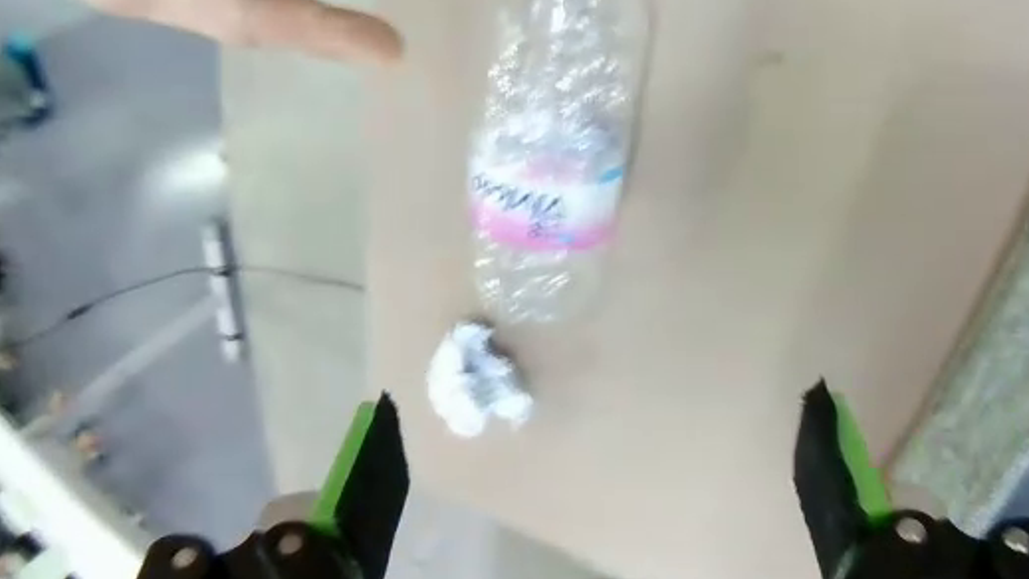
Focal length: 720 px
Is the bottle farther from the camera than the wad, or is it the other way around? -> The wad
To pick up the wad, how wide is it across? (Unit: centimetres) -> Around 4.8 cm
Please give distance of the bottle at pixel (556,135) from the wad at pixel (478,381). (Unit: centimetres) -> Around 15.6 cm
